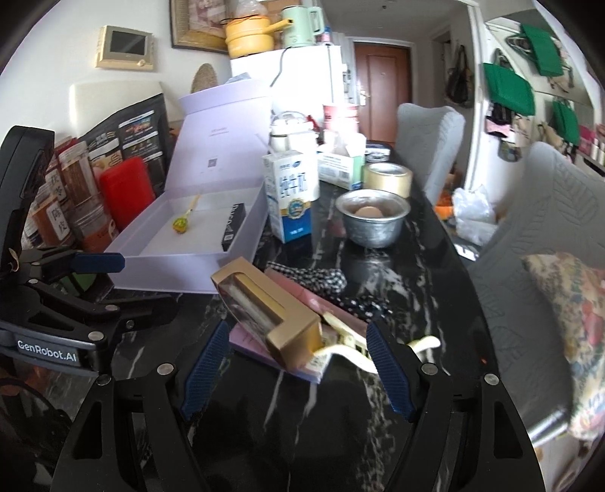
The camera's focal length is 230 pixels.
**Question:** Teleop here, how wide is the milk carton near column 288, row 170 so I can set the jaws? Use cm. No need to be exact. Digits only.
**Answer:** 6

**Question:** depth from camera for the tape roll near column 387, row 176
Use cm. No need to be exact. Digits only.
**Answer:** 40

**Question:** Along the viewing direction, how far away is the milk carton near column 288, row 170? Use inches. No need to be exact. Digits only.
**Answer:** 11

